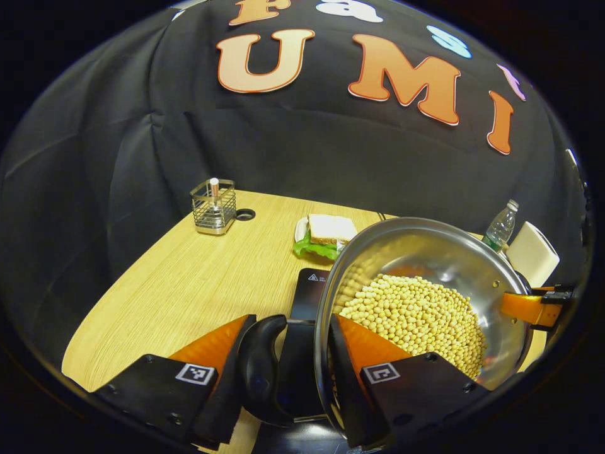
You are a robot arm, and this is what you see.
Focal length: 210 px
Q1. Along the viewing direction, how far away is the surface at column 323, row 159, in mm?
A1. 531 mm

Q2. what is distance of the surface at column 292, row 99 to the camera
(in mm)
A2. 419 mm

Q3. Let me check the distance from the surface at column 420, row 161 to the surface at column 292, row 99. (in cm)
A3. 40.0 cm

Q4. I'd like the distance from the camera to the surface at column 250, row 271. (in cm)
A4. 33.4 cm

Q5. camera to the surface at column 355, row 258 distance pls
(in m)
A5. 0.159 m

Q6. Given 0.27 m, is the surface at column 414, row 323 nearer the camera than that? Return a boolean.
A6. true

